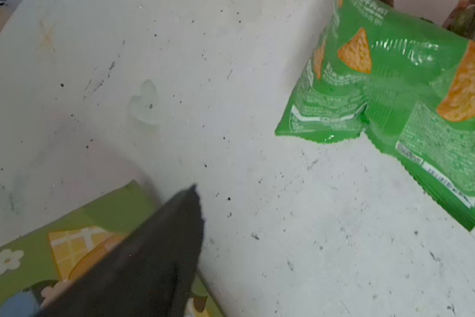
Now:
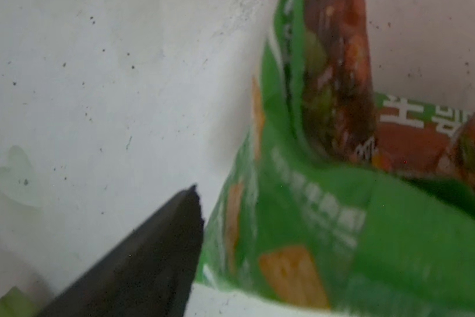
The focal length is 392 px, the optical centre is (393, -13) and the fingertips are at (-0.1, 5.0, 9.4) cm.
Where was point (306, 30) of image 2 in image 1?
out of view
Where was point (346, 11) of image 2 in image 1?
out of view
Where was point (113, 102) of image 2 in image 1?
[223, 46]
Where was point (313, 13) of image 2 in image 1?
out of view
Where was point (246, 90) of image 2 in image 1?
[312, 34]
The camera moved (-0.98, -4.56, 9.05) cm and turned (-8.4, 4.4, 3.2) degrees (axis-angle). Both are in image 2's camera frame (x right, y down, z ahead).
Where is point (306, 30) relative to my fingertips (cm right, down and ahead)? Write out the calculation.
Same point in image 1: out of view, so can't triangulate
Estimated depth ~ 7.7 cm
Right of the camera = (x - centre x) * depth / focal length = (306 - 393) * 7.7 / 392 = -1.7 cm
Down from the camera = (y - centre y) * depth / focal length = (30 - (-13)) * 7.7 / 392 = 0.8 cm
From the fingertips = (right, down, depth) - fingertips = (-1.7, 0.8, 7.7) - (-0.1, 5.0, 9.4) = (-1.6, -4.2, -1.7) cm
Would the fingertips close on that exact spot? no
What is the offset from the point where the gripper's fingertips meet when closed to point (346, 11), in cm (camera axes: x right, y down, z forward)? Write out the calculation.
Same point in image 1: out of view, so can't triangulate
Estimated depth ~ 8.5 cm
Right of the camera = (x - centre x) * depth / focal length = (346 - 393) * 8.5 / 392 = -1.0 cm
Down from the camera = (y - centre y) * depth / focal length = (11 - (-13)) * 8.5 / 392 = 0.5 cm
From the fingertips = (right, down, depth) - fingertips = (-1.0, 0.5, 8.5) - (-0.1, 5.0, 9.4) = (-0.9, -4.5, -0.9) cm
Would the fingertips close on that exact spot? no
